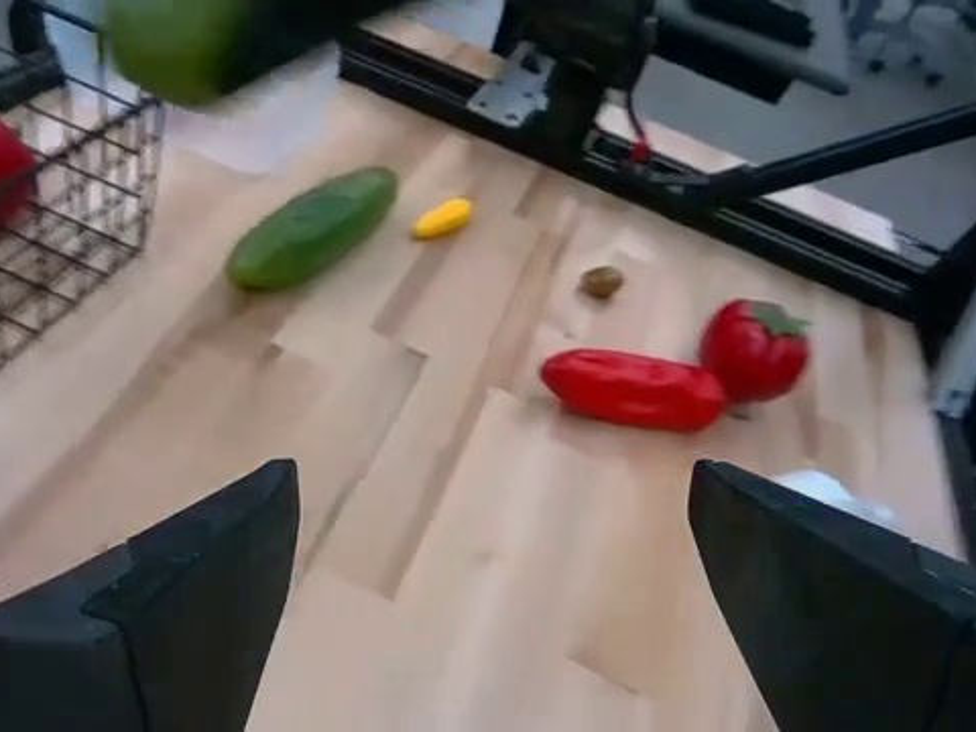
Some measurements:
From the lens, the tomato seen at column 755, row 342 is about 42.0 centimeters away.
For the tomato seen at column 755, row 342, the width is 6.6 centimeters.
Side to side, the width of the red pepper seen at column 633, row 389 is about 4.3 centimeters.
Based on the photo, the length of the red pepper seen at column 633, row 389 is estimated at 11.9 centimeters.
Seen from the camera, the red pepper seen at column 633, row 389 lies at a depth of 40.7 centimeters.
